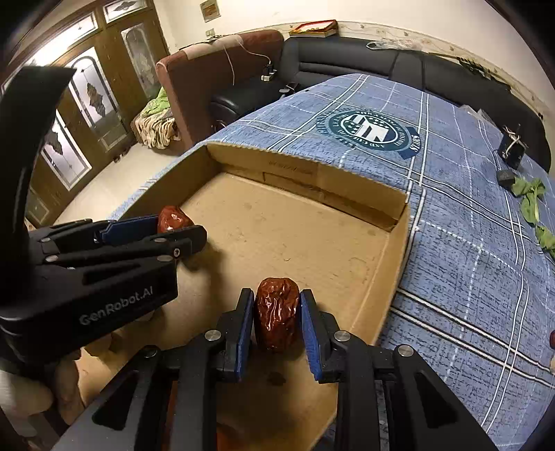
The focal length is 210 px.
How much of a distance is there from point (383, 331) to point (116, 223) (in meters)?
0.199

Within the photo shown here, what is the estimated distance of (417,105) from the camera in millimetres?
299

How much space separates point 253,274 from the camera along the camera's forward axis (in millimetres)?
148

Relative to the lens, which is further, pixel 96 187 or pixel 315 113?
pixel 96 187

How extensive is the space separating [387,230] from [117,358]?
24.0 centimetres

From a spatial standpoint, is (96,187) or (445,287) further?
(96,187)

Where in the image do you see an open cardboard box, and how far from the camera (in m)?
[312, 173], 0.163 m

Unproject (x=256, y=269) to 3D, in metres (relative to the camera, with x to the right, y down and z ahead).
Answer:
(-0.012, 0.022, 0.151)

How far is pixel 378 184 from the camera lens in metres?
0.133

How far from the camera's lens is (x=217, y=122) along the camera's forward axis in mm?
1238

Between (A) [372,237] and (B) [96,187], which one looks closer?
(A) [372,237]

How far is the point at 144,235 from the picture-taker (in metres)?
0.148

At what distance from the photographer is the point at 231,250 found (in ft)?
0.533

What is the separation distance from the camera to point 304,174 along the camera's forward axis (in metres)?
0.167

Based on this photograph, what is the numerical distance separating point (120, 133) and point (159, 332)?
3303 millimetres

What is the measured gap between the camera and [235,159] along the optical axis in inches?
7.83

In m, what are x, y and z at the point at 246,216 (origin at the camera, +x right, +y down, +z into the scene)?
(-0.024, -0.020, 0.181)
